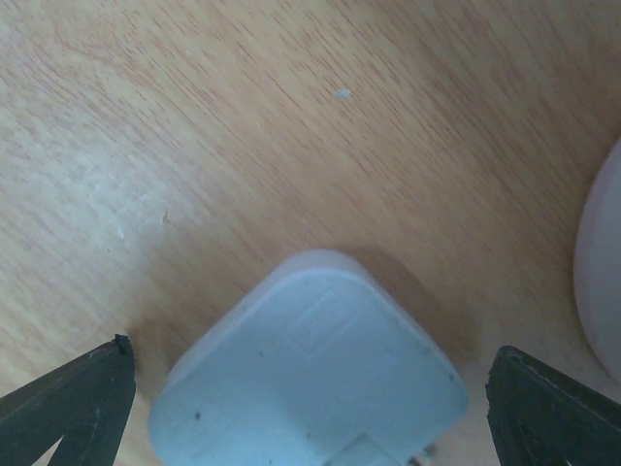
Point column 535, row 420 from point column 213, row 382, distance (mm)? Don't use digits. sixty-seven millimetres
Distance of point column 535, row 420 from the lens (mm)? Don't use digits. seventy-five millimetres
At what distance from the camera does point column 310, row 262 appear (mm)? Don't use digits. eighty-five millimetres
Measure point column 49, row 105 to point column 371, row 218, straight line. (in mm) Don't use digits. seventy-nine millimetres
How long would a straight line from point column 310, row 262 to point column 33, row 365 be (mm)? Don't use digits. eighty millimetres
